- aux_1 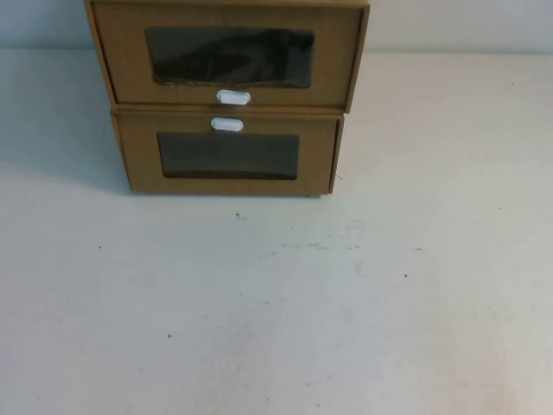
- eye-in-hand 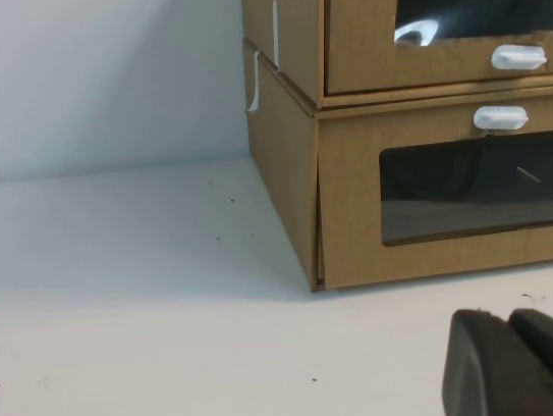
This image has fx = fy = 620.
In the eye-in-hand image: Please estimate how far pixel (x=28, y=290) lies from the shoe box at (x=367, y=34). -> 339 millimetres
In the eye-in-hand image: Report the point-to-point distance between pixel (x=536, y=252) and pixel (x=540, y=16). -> 184 millimetres
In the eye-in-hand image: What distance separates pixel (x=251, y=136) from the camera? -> 756 millimetres
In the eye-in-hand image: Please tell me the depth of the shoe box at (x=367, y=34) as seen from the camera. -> 410 millimetres
